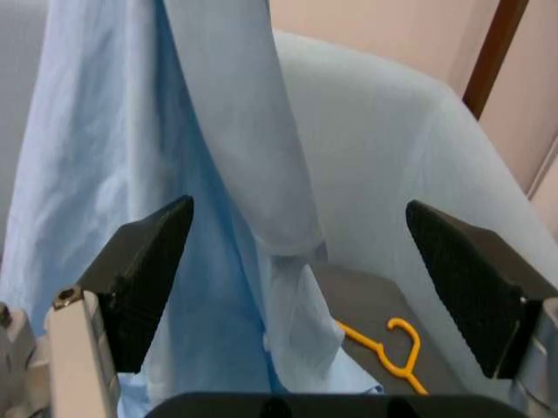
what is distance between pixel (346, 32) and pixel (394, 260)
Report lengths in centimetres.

41.3 centimetres.

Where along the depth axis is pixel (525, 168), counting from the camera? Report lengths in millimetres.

878 millimetres.

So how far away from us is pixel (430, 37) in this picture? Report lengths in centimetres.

67.2 centimetres.

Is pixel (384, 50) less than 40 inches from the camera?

Yes.

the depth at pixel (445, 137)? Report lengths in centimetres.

58.5 centimetres.

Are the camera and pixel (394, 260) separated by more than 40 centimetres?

Yes.

